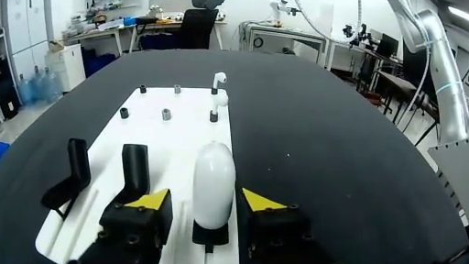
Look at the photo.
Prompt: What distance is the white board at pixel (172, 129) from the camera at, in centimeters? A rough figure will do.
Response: 23 cm

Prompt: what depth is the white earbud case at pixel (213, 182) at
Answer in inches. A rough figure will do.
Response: 4 in

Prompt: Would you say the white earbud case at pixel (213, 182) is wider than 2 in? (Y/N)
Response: N

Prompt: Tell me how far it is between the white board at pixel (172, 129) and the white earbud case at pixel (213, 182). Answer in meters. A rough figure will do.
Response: 0.14 m

